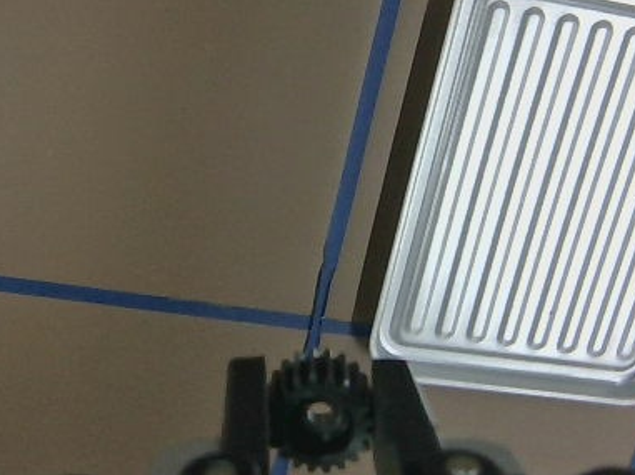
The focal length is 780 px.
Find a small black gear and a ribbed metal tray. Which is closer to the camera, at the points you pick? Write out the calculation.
Small black gear: at (319, 392), depth: about 14.8 cm
Ribbed metal tray: at (604, 105), depth: about 43.8 cm
Depths: 14.8 < 43.8
Closer to the camera: small black gear
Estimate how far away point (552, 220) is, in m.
0.457
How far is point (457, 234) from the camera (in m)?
0.454
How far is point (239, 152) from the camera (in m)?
0.431
